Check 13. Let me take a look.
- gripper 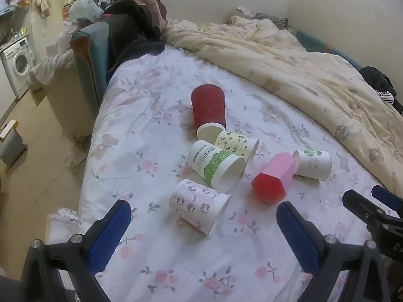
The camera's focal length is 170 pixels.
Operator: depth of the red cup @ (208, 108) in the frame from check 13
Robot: 0.363 meters.
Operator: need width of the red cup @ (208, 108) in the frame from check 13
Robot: 0.075 meters.
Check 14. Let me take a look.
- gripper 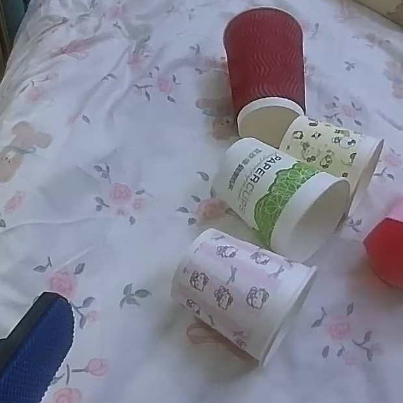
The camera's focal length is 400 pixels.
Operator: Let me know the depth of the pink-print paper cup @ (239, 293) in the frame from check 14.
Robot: 0.217 meters.
